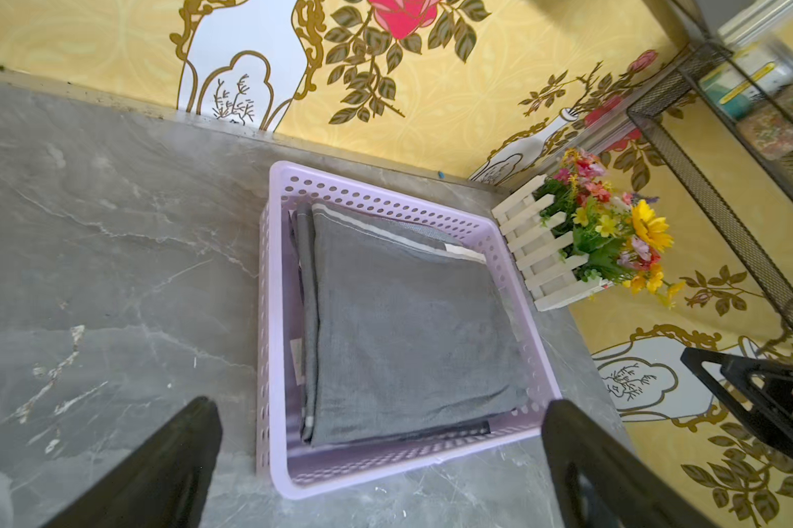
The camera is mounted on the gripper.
Relative to the gripper, the grey cloth at 415,364 is on the right.
Measured along the approach axis, the fingertips are short of the grey cloth at 415,364 by 171 mm.
